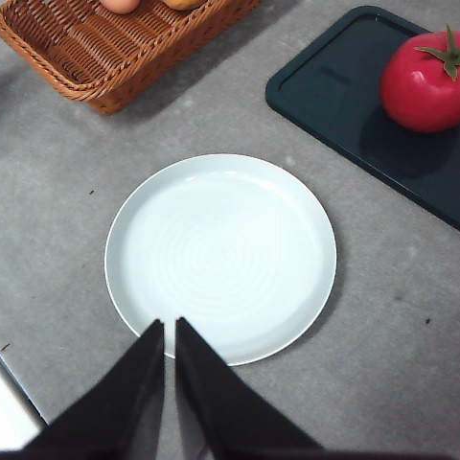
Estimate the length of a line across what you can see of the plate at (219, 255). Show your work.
True size ≈ 18.7 cm
Opposite edges: (107, 238), (335, 277)
Size in pixels = √((335 - 107)² + (277 - 238)²) = 231 px
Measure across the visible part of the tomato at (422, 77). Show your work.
True size ≈ 7.6 cm
Opposite edges: (422, 34), (422, 131)
Size in pixels = 131 - 34 = 97 px
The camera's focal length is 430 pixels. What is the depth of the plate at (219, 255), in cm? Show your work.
Distance from the camera = focal length · true size / size in pixels = 430 · 18.7 / 231 = 34.8 cm
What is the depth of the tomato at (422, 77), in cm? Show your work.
Distance from the camera = focal length · true size / size in pixels = 430 · 7.6 / 97 = 33.7 cm
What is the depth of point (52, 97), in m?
0.486
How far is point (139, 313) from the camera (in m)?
0.350
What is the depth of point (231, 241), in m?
0.367
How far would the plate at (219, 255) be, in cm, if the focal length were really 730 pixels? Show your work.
Distance from the camera = focal length · true size / size in pixels = 730 · 18.7 / 231 = 59.1 cm
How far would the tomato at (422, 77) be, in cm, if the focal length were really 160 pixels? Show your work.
Distance from the camera = focal length · true size / size in pixels = 160 · 7.6 / 97 = 12.5 cm
